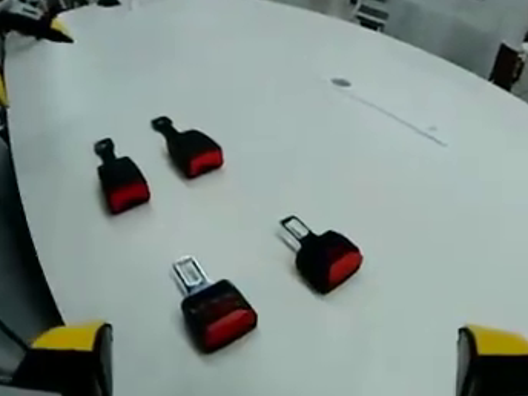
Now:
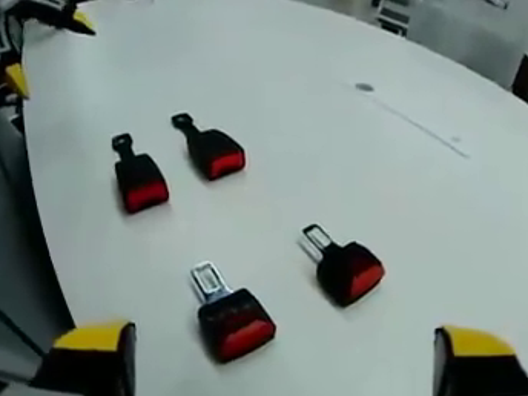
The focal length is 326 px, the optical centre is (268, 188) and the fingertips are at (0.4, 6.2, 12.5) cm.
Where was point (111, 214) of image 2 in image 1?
[95, 215]
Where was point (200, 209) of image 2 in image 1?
[180, 207]
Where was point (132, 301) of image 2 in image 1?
[118, 297]
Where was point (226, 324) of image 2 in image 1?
[208, 315]
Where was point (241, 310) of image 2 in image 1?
[222, 301]
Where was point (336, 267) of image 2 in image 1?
[314, 256]
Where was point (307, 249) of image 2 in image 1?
[286, 240]
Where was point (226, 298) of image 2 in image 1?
[207, 289]
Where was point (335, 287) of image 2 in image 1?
[314, 275]
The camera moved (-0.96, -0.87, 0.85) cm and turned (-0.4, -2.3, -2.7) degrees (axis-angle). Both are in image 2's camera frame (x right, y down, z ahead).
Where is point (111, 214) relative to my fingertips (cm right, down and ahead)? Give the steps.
Same point in image 1: (95, 215)
Lens distortion: too large to triangulate
Depth ≈ 32.4 cm
Right of the camera ≈ -17.1 cm
Down from the camera ≈ 2.8 cm
From the fingertips = (right, down, depth) − fingertips = (-17.1, 2.8, 32.4) − (0.4, 6.2, 12.5) = (-17.5, -3.4, 19.9) cm
Between the fingers? no
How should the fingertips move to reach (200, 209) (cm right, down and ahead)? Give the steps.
Same point in image 1: (180, 207)
Lens distortion: small
With the camera's turn undone = (180, 207) rotated by (0.4, 2.3, 2.7) degrees = (193, 201)
Parallax in y = 201 − 209 = -8 px, too small to triangulate
Depth ≈ 34.3 cm
Right of the camera = (x − centre x) × depth ÷ focal length = (200 − 268) × 34.3 ÷ 326 = -7.2 cm
Down from the camera = (y − centre y) × depth ÷ focal length = (209 − 188) × 34.3 ÷ 326 = 2.2 cm
From the fingertips = (right, down, depth) − fingertips = (-7.2, 2.2, 34.3) − (0.4, 6.2, 12.5) = (-7.6, -4.0, 21.8) cm
Between the fingers? no
